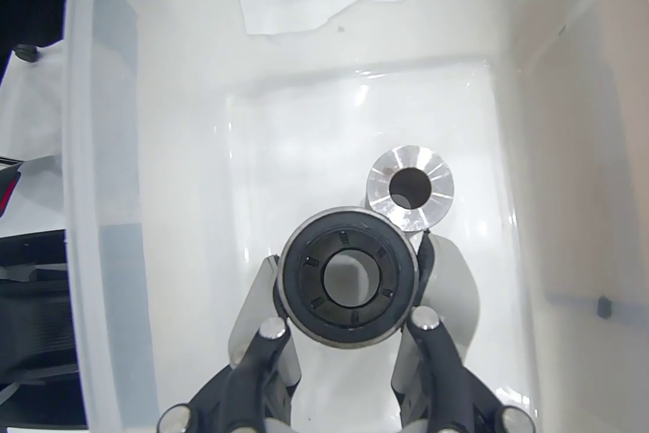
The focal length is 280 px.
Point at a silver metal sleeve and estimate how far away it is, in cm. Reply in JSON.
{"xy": [411, 192], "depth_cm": 12.5}
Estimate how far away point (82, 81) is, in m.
0.08
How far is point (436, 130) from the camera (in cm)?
17.2
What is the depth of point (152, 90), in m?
0.12
